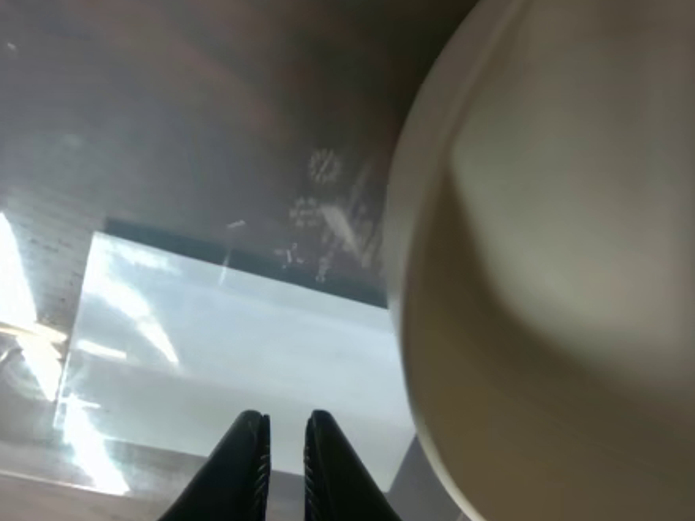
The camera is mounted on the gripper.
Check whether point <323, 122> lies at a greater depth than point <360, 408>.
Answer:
No
